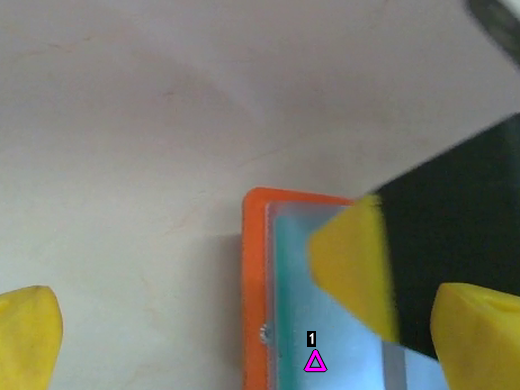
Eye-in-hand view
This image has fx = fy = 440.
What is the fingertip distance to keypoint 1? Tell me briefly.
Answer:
About 2.7 in from keypoint 1.
